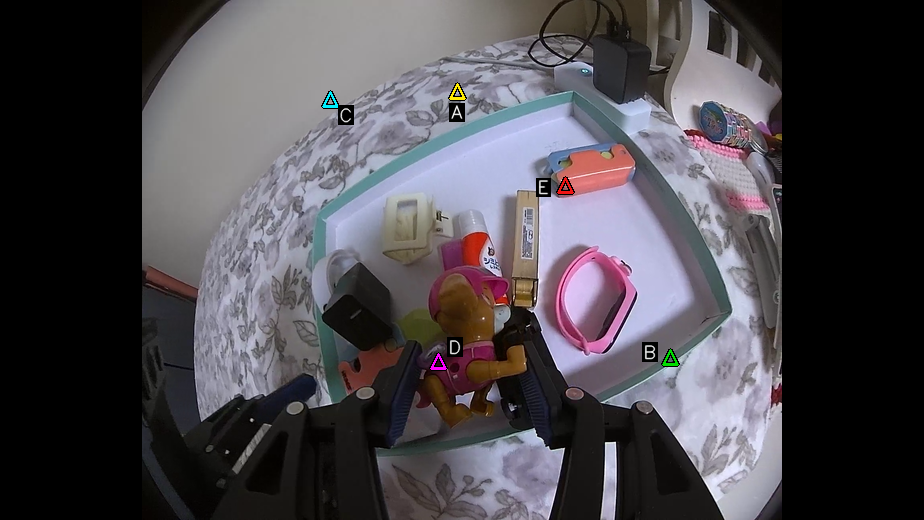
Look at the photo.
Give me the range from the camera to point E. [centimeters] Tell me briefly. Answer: Somewhere near 15.7 cm.
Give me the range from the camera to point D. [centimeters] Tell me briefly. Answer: Maybe 10.6 cm.
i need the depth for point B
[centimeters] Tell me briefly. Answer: 11.1 cm, roughly.
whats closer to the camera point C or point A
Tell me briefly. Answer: Going with point A.
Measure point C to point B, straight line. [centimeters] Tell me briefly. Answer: About 63.4 cm.
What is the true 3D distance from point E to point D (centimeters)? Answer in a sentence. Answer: They're about 14.3 cm apart.
